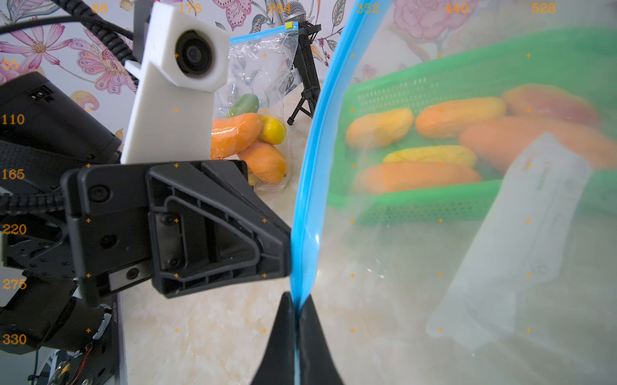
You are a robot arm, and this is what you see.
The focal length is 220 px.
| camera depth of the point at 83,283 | 10 cm. |
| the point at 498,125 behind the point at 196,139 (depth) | 16 cm. |
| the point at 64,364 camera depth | 35 cm. |
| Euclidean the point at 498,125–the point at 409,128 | 11 cm. |
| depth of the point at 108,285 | 10 cm. |
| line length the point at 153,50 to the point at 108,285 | 10 cm. |
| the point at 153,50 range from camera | 10 cm. |
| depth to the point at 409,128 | 36 cm. |
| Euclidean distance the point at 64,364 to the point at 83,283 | 45 cm. |
